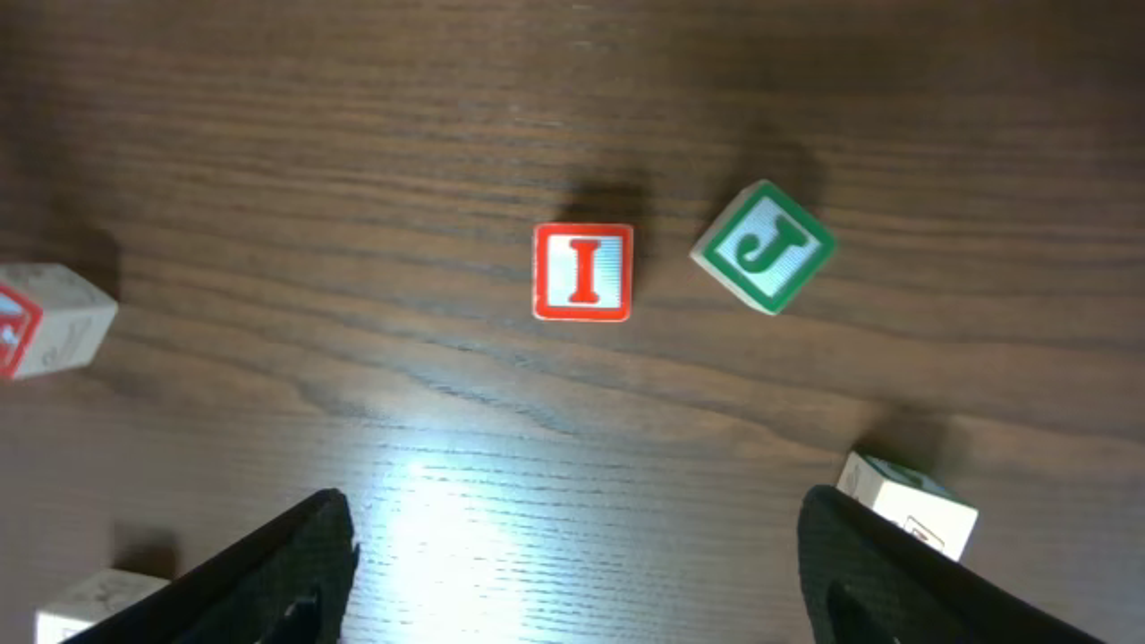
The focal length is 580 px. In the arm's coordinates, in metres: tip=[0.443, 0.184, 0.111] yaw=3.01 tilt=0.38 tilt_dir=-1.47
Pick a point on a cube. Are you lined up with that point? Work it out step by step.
Cube: at (58, 312)
Spot straight below the gripper: (598, 393)
Gap right in the picture ≈ -0.190 m
Gap up in the picture ≈ 0.028 m
Picture right, in the arm's axes = (cos(yaw), sin(yaw)) = (cos(3.01), sin(3.01)) = (-0.991, 0.131)
Picture up, in the arm's axes = (-sin(yaw), cos(yaw)) = (-0.131, -0.991)
Move = gap right * picture right + gap up * picture up = -0.190 * (-0.991, 0.131) + 0.028 * (-0.131, -0.991) = (0.185, -0.053) m
Target = tip + move = (0.443, 0.184) + (0.185, -0.053) = (0.628, 0.131) m
Length of the move = sqrt(0.185^2 + (-0.053)^2) = 0.192 m
Lined up (within 0.02 m)? 0.192 >= 0.02, so no
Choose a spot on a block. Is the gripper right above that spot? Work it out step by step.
Block: at (764, 247)
Spot straight below the gripper: (598, 393)
Gap right in the picture ≈ 0.051 m
Gap up in the picture ≈ 0.052 m
Picture right, in the arm's axes = (cos(yaw), sin(yaw)) = (cos(3.01), sin(3.01)) = (-0.991, 0.131)
Picture up, in the arm's axes = (-sin(yaw), cos(yaw)) = (-0.131, -0.991)
Move = gap right * picture right + gap up * picture up = 0.051 * (-0.991, 0.131) + 0.052 * (-0.131, -0.991) = (-0.057, -0.045) m
Target = tip + move = (0.443, 0.184) + (-0.057, -0.045) = (0.386, 0.139) m
Length of the move = sqrt((-0.057)^2 + (-0.045)^2) = 0.073 m
Lined up (within 0.02 m)? 0.073 >= 0.02, so no
